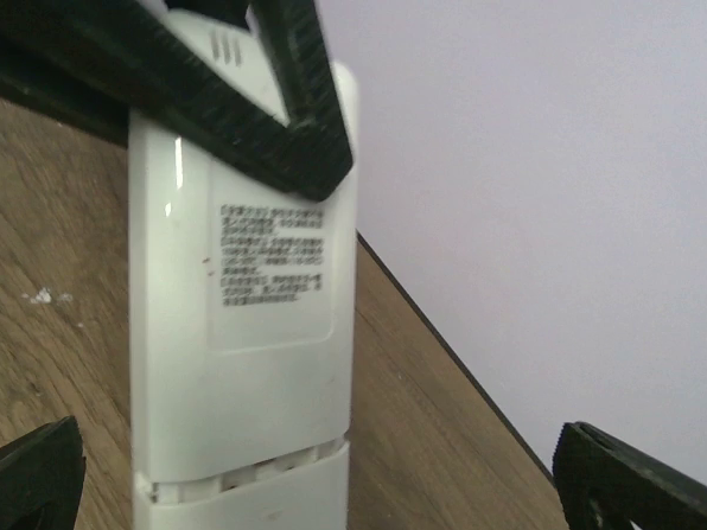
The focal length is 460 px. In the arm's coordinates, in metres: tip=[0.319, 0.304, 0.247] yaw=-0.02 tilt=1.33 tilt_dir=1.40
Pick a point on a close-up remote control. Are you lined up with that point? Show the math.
Close-up remote control: pixel (241, 391)
Spot straight below the gripper: (288, 489)
Gap right in the picture ~ -0.020 m
Gap up in the picture ~ 0.011 m
Picture right, in the arm's axes = (cos(yaw), sin(yaw)) = (cos(-0.02), sin(-0.02)) = (1.000, -0.020)
Picture up, in the arm's axes = (-sin(yaw), cos(yaw)) = (0.020, 1.000)
Move = gap right * picture right + gap up * picture up = -0.020 * (1.000, -0.020) + 0.011 * (0.020, 1.000) = (-0.020, 0.011) m
New position = tip + move = (0.319, 0.304) + (-0.020, 0.011) = (0.299, 0.315) m
Length of the move = sqrt((-0.020)**2 + 0.011**2) = 0.023 m
Lined up (within 0.02 m)? 0.023 >= 0.02, so no
